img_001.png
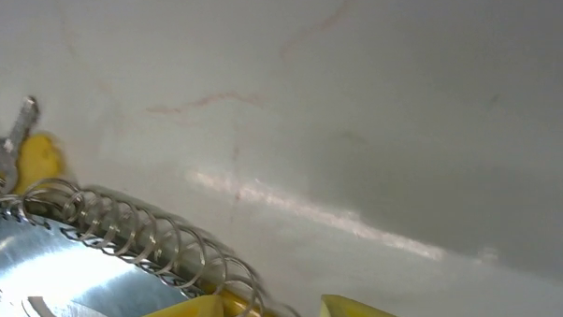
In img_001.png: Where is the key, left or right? left
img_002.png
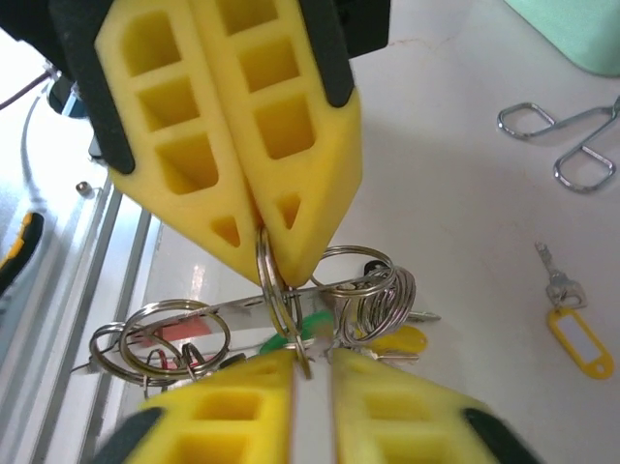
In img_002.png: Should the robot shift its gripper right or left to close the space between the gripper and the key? right
